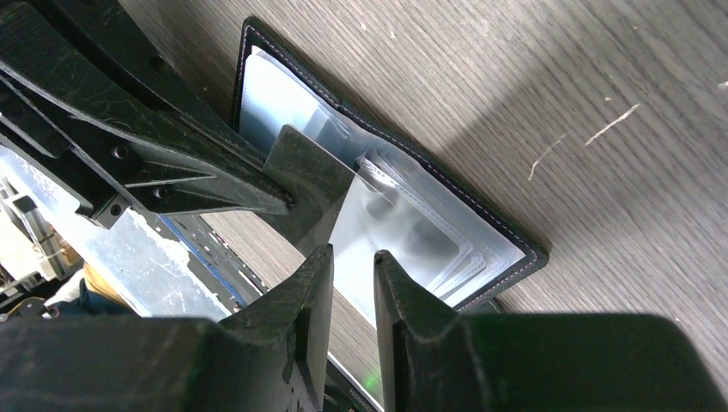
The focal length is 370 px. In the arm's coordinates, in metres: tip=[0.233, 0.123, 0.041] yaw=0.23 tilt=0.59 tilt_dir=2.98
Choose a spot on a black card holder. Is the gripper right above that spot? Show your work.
Black card holder: pixel (258, 36)
Where the gripper would land: (383, 220)
Error right in the image ≈ -0.065 m
Error up in the image ≈ 0.069 m
Image right, in the arm's axes = (cos(yaw), sin(yaw)) = (cos(0.23), sin(0.23)) = (0.974, 0.228)
Image up, in the arm's axes = (-sin(yaw), cos(yaw)) = (-0.228, 0.974)
Move = error right × image right + error up × image up = -0.065 × (0.974, 0.228) + 0.069 × (-0.228, 0.974) = (-0.079, 0.052) m
Target = tip + move = (0.233, 0.123) + (-0.079, 0.052) = (0.154, 0.175) m
Distance to move = √((-0.079)² + 0.052²) = 0.095 m
Lined up (within 0.02 m)? 0.095 ≥ 0.02, so no
